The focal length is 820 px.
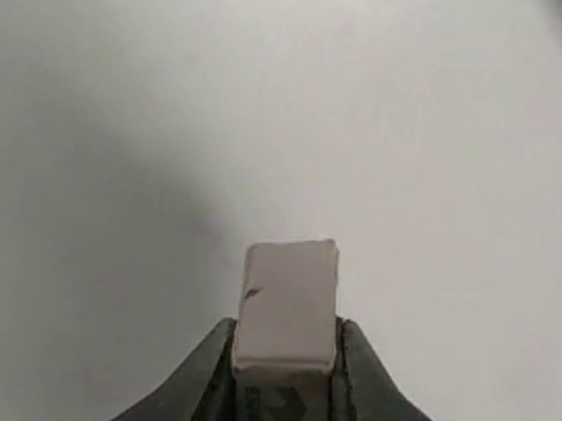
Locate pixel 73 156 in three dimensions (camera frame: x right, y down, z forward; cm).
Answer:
(-5.4, -1.4, 21.7)

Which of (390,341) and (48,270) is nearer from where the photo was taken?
(48,270)

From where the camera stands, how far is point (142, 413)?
0.320 feet

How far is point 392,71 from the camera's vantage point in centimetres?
22.2

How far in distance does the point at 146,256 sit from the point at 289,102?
0.06 meters

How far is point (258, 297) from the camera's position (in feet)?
0.44

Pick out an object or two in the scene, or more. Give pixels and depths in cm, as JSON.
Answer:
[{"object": "small off-white rectangular rubber eraser", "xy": [287, 328], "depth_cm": 12.5}]

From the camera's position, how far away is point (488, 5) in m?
0.22

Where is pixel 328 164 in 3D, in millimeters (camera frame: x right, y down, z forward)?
(13, -13, 227)

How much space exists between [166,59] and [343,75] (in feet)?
0.15

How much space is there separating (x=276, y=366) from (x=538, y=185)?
0.15 m

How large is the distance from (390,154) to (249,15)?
5.4 centimetres

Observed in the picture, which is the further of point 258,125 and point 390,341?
point 390,341

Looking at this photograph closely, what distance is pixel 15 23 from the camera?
205 millimetres

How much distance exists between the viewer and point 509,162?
234mm

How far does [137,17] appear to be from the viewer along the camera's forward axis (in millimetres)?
208

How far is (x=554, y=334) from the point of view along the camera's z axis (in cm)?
25.5

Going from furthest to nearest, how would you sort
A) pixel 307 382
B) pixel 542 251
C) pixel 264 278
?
1. pixel 542 251
2. pixel 264 278
3. pixel 307 382
